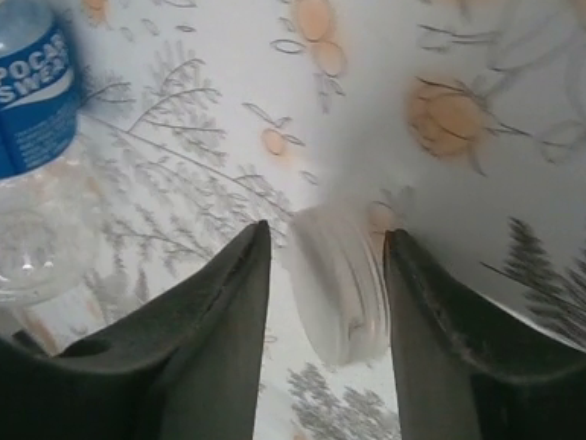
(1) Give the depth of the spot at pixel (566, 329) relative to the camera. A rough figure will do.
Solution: Approximately 13 centimeters.
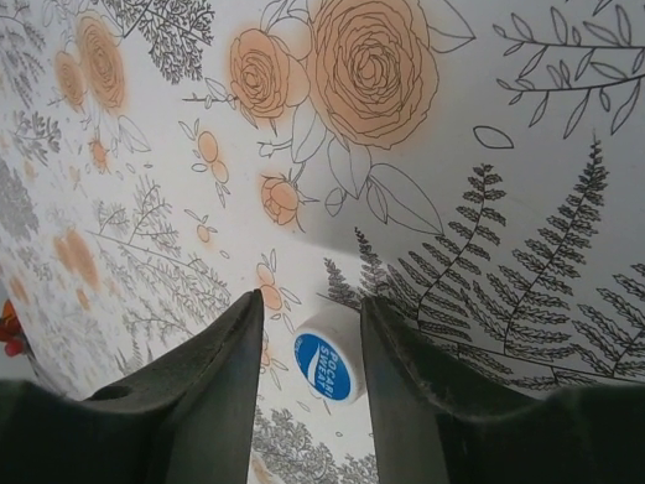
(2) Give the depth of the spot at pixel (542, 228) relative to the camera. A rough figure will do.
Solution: Approximately 10 centimeters.
